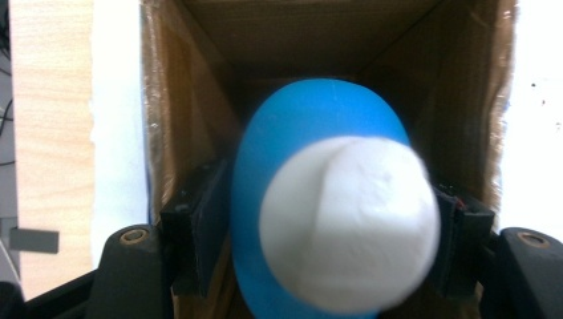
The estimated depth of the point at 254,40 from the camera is 0.122 m.
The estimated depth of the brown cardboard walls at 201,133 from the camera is 0.098 m.
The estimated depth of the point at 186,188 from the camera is 0.077 m.
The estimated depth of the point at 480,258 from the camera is 0.069 m.
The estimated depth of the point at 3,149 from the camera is 0.309 m.
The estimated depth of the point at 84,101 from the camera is 0.260 m.
